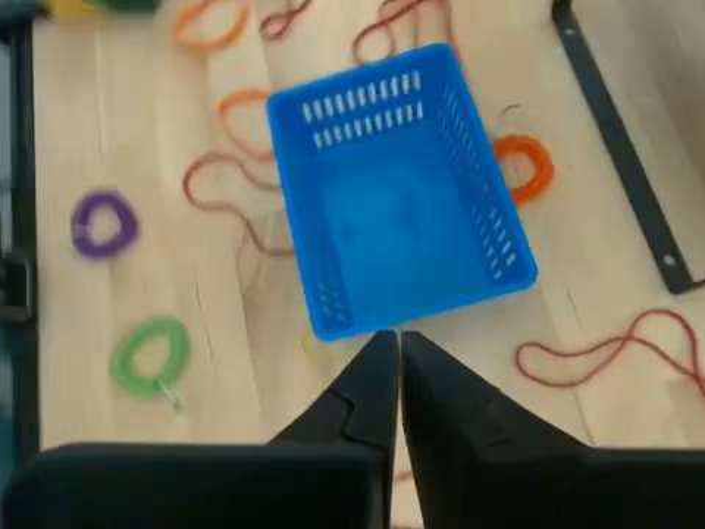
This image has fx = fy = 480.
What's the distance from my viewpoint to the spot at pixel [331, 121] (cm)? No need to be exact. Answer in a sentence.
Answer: Along the camera's viewing axis, the spot at pixel [331, 121] is 30 cm out.
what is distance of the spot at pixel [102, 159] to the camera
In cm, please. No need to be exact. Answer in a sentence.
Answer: The picture puts the spot at pixel [102, 159] at a depth of 36 cm.
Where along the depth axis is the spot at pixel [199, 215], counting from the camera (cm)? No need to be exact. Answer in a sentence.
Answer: The camera is separated from the spot at pixel [199, 215] by 33 cm.
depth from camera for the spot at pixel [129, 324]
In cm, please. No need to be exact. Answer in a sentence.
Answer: The spot at pixel [129, 324] has a depth from the camera of 32 cm.
